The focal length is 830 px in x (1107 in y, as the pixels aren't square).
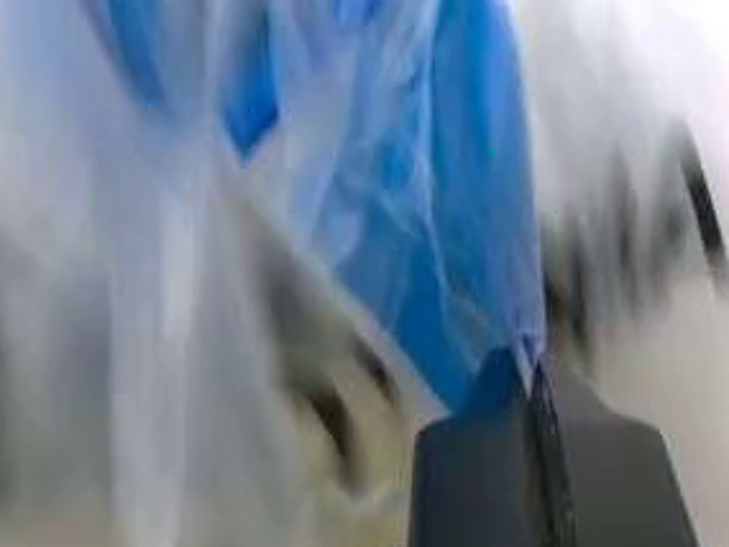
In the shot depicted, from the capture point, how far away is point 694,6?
28.4 cm

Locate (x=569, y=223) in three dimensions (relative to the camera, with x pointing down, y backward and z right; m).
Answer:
(-0.011, -0.255, 0.063)

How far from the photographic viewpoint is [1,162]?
0.173m

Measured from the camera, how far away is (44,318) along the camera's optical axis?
0.602 ft

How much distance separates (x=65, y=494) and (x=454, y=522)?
0.120 metres

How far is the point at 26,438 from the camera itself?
18.6 centimetres

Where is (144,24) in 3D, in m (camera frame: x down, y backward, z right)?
(-0.037, -0.179, -0.044)

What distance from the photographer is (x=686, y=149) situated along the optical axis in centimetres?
26.2

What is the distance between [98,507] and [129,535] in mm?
11

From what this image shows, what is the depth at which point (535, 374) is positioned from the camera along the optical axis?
5.08 inches

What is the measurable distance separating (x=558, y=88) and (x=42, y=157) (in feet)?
0.453

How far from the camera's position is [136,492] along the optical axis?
0.204 meters

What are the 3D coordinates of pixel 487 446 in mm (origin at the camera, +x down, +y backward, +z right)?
(18, -116, 17)

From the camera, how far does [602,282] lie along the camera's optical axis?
264 mm

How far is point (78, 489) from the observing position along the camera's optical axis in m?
0.195
